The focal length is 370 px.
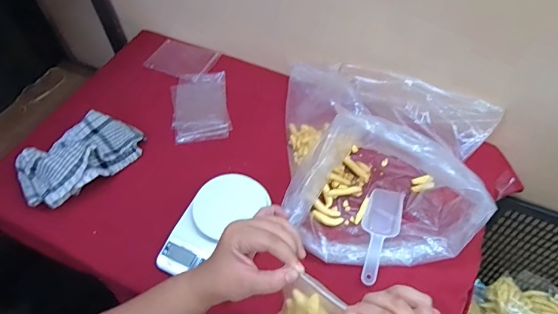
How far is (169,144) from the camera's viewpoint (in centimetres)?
69.1

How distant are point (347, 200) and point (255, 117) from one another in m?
0.271

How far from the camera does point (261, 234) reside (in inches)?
13.86

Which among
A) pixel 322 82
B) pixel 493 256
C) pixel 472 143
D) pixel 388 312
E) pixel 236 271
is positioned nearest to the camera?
pixel 388 312

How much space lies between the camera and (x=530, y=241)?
2.683 feet

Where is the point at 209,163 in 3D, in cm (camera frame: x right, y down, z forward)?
(-13.9, 1.4, 74.5)

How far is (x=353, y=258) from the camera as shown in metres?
0.546

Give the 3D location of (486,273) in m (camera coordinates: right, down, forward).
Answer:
(0.490, 0.277, 0.895)

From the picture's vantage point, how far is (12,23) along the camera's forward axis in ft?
3.773

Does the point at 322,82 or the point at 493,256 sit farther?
the point at 493,256

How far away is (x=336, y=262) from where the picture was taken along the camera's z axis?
54.6cm

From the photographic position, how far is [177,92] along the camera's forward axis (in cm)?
75.6

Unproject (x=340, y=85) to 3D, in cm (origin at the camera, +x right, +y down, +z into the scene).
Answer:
(11.0, -12.9, 67.3)

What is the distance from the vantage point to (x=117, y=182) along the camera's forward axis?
2.152 ft

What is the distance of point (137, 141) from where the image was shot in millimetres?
669

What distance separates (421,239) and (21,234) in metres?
0.651

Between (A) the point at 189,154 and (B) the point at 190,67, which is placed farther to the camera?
(B) the point at 190,67

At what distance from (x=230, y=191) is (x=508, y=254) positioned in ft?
2.195

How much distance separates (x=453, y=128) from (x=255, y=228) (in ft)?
1.378

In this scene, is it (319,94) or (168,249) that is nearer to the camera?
(168,249)

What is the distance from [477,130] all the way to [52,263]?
1091mm

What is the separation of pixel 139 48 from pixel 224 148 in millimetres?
317

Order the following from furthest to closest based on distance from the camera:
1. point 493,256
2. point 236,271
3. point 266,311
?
1. point 493,256
2. point 266,311
3. point 236,271
